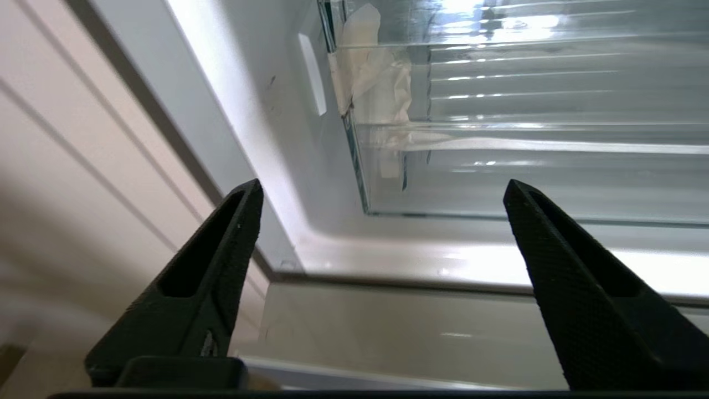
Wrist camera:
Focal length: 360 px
> Work out how far the spot at pixel (x=490, y=244) is from the camera's viewpoint.
[A] 29.3 inches
[B] 16.4 inches
[C] 9.1 inches
C
> Need depth of the spot at pixel (x=293, y=106) from the camera.
[A] 10.0 inches
[B] 7.0 inches
B
> Work out how far the spot at pixel (x=66, y=76) is from the camera's viewpoint.
[A] 28.0 inches
[B] 7.2 inches
[C] 3.6 inches
[D] 14.2 inches
B
> What is the distance between the camera and the spot at pixel (x=159, y=192)?
[A] 10.3 inches
[B] 4.9 inches
A
> does the spot at pixel (x=78, y=125) sit closer to the lens than the spot at pixel (x=231, y=45) does
[A] Yes
[B] No
B
> Camera distance of the spot at pixel (x=686, y=214)?
[A] 5.8 inches
[B] 8.6 inches
B
> What's the as-the-crow-flies distance from the spot at pixel (x=686, y=214) to the spot at pixel (x=66, y=76)?
[A] 14.1 inches
[B] 7.3 inches
A
